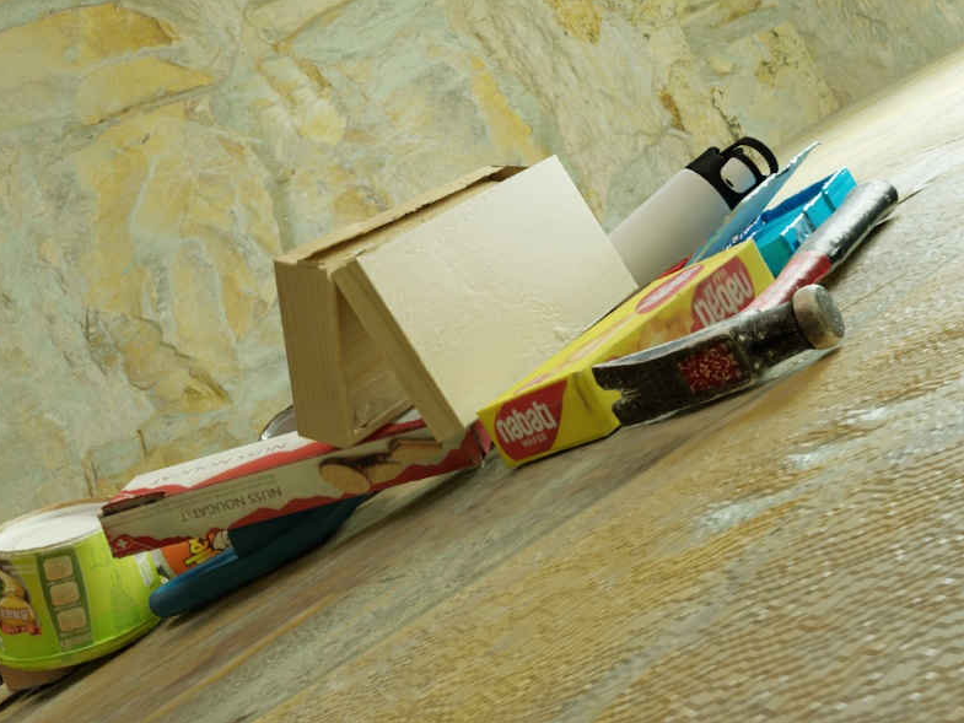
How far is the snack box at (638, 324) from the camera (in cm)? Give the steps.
Edge pixels: (501, 456), (761, 258)
Real span across the view ~ 20.1 cm
Apparent span = sqrt((761 - 501)**2 + (456 - 258)**2) = 327 px
Focal length ~ 1130 px
Depth = focal length * real span / apparent span = 1130 * 20.1 / 327 = 69.5 cm
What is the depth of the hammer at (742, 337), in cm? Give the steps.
Edge pixels: (600, 387), (895, 186)
Real span across the view ~ 20.8 cm
Apparent span = sqrt((895 - 600)**2 + (387 - 186)**2) = 357 px
Depth = focal length * real span / apparent span = 1130 * 20.8 / 357 = 65.8 cm
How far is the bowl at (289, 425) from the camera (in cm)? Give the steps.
Edge pixels: (265, 425), (366, 491)
Real span across the view ~ 10.3 cm
Apparent span = sqrt((366 - 265)**2 + (491 - 425)**2) = 121 px
Depth = focal length * real span / apparent span = 1130 * 10.3 / 121 = 96.2 cm
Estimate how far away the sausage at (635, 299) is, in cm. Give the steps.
Edge pixels: (596, 331), (689, 259)
Real span across the view ~ 9.0 cm
Apparent span = sqrt((689 - 596)**2 + (331 - 259)**2) = 118 px
Depth = focal length * real span / apparent span = 1130 * 9.0 / 118 = 86.2 cm
